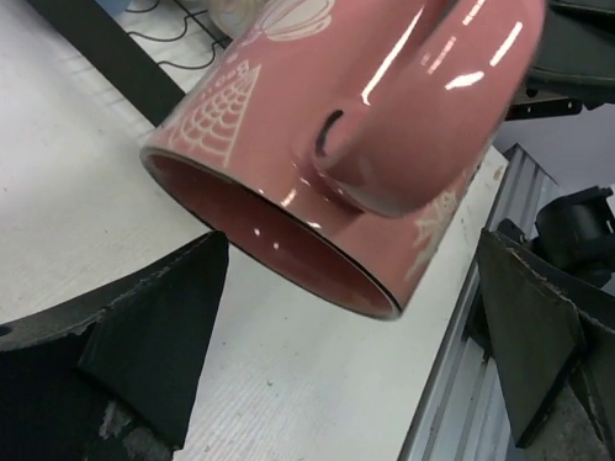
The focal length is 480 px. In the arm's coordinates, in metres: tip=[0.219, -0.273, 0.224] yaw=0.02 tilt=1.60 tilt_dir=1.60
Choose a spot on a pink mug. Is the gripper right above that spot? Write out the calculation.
Pink mug: at (333, 139)
Where the gripper would land: (342, 272)
Error right in the image ≈ -0.035 m
Error up in the image ≈ -0.013 m, after correcting for the viewing angle (in raw pixels, the point is above the landing spot)
Image right, in the arm's axes = (cos(yaw), sin(yaw)) = (cos(0.02), sin(0.02)) = (1.000, 0.020)
Image up, in the arm's axes = (-sin(yaw), cos(yaw)) = (-0.020, 1.000)
Move = error right · image right + error up · image up = -0.035 · (1.000, 0.020) + (-0.013) · (-0.020, 1.000) = (-0.035, -0.014) m
New position = tip + move = (0.219, -0.273) + (-0.035, -0.014) = (0.184, -0.287) m
Length of the move = √((-0.035)² + (-0.014)²) = 0.038 m
Lined up (within 0.02 m)? 0.038 ≥ 0.02, so no
